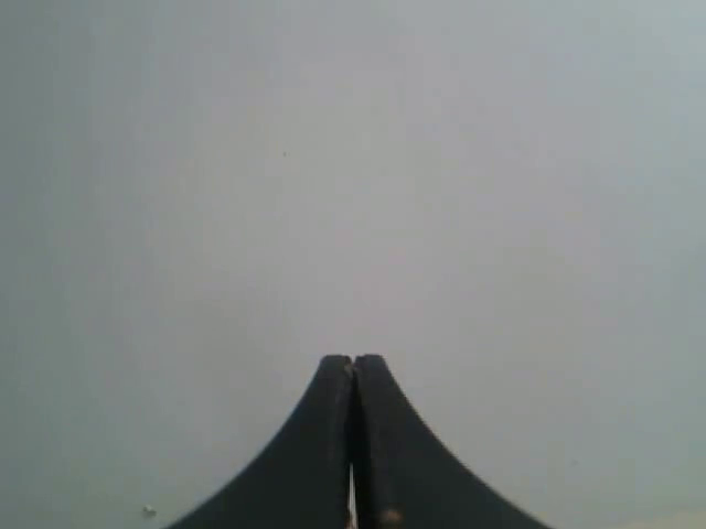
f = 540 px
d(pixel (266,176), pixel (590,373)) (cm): 45.6
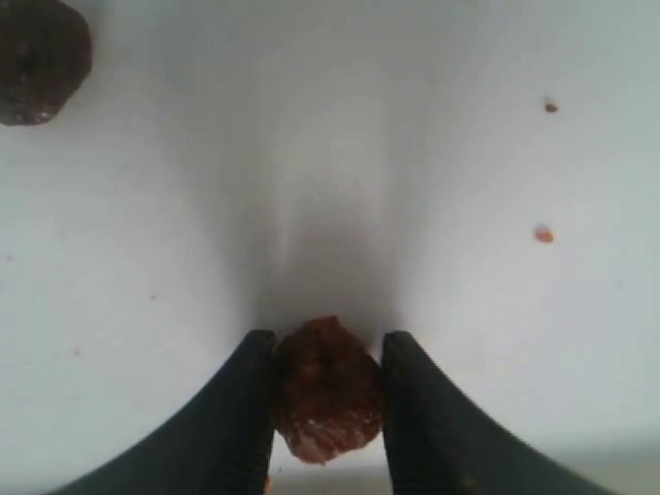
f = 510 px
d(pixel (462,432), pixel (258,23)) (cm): 10.1
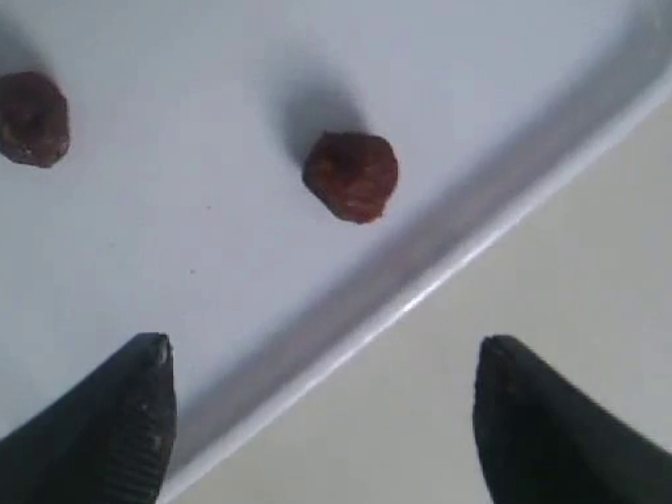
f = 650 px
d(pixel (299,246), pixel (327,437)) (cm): 6.7
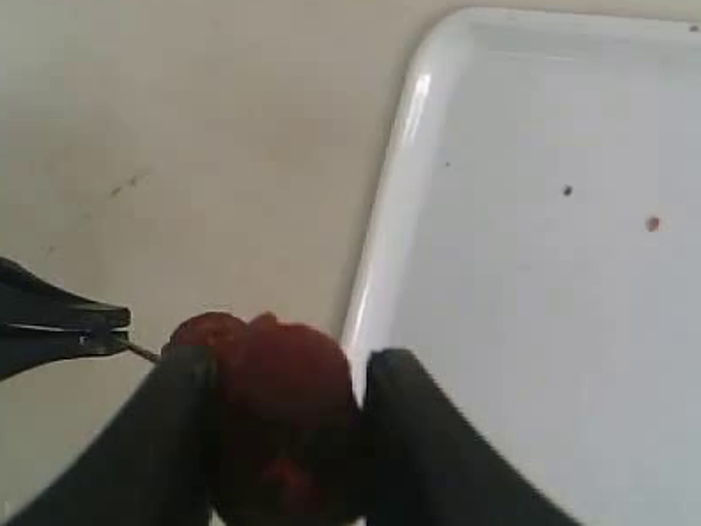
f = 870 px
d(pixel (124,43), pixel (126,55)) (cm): 1.1
